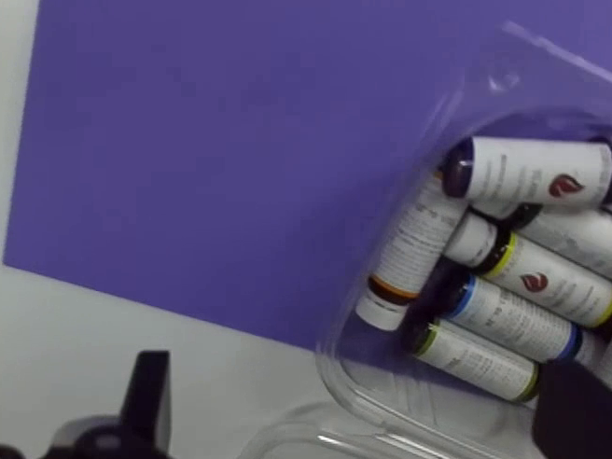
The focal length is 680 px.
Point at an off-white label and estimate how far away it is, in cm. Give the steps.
Location: (526, 171)
Edges: (538, 203), (542, 141)
Apparent size = √((542 − 538)² + (203 − 141)²) = 62 px
Real size ≈ 2.3 cm
Distance from the camera = focal length × real size ÷ apparent size = 680 × 2.3 ÷ 62 = 25.2 cm
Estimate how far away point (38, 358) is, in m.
0.364
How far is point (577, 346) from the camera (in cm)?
30.7
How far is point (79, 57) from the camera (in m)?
0.296
